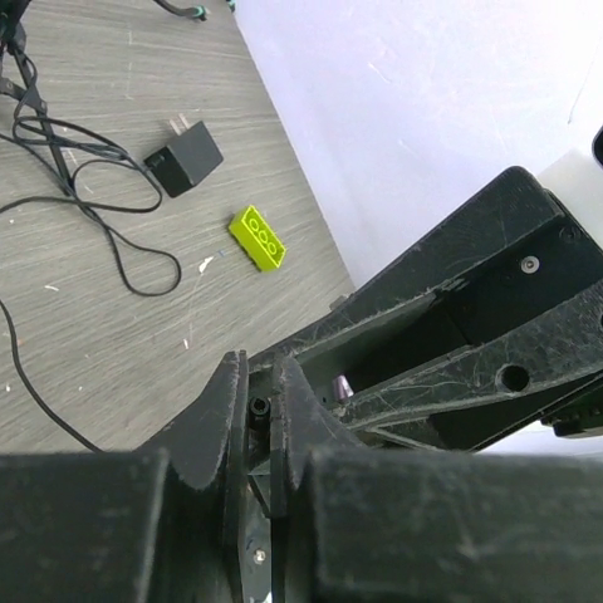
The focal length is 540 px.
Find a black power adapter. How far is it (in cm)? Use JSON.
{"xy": [186, 160], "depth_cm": 48.1}
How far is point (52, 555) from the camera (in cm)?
3.1
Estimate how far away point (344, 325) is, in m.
0.162
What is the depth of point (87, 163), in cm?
42.0
